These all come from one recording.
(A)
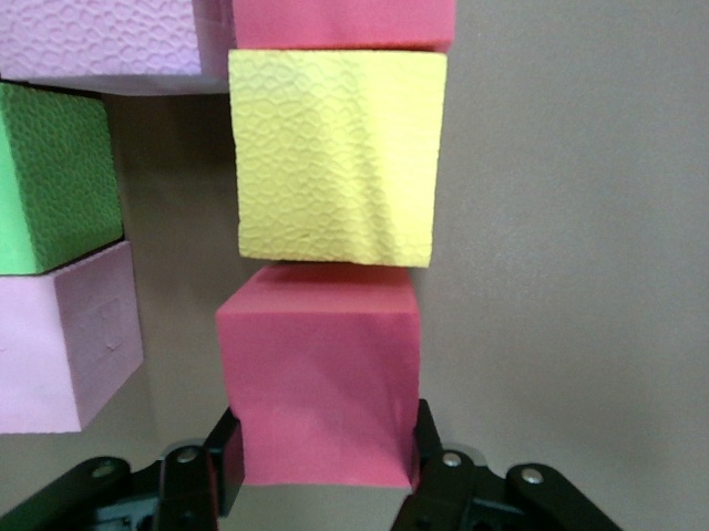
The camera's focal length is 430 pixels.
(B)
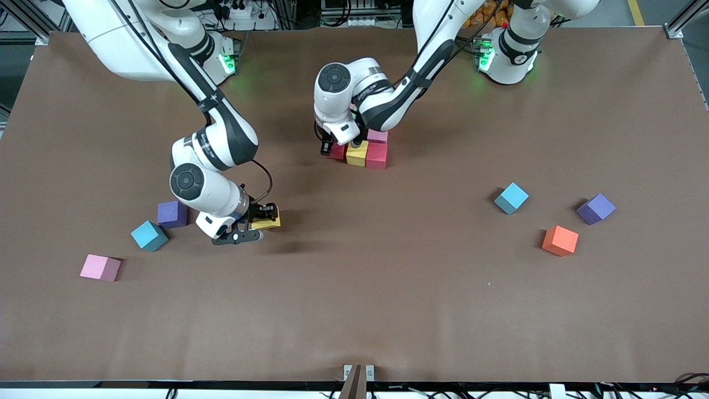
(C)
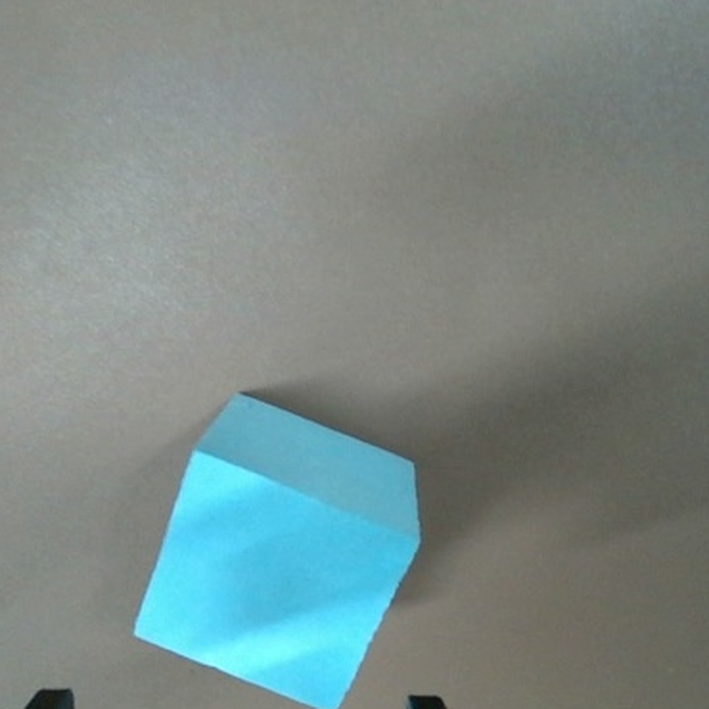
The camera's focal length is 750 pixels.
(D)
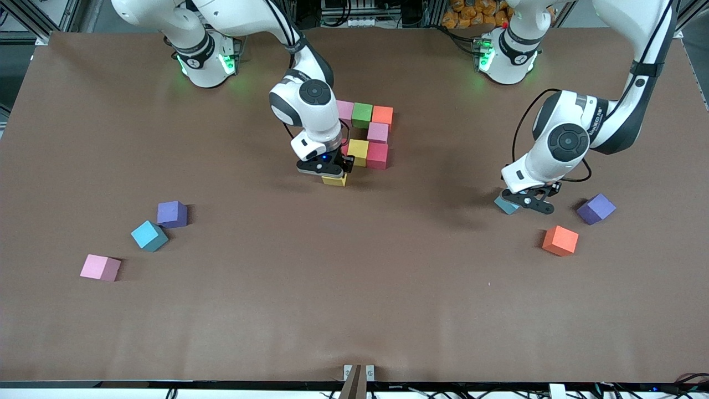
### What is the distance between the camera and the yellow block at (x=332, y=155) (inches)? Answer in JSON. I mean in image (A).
{"result_in": 4.8}

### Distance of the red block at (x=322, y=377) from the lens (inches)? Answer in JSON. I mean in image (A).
{"result_in": 5.1}

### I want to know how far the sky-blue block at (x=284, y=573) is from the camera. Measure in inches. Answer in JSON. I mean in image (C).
{"result_in": 7.6}

